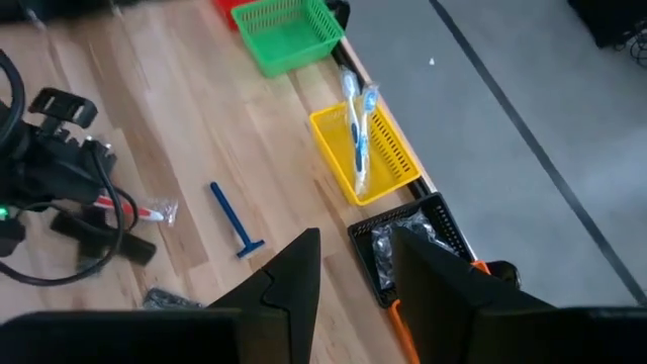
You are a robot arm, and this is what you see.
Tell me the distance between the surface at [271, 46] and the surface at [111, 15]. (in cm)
25.8
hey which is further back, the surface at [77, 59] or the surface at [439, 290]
surface at [77, 59]
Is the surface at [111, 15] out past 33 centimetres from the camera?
yep
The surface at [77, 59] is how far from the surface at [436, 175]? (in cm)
139.5
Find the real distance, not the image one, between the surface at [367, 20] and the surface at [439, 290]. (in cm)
197.2
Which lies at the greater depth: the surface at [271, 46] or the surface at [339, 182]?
surface at [271, 46]
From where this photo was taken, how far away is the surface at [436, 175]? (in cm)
155.2
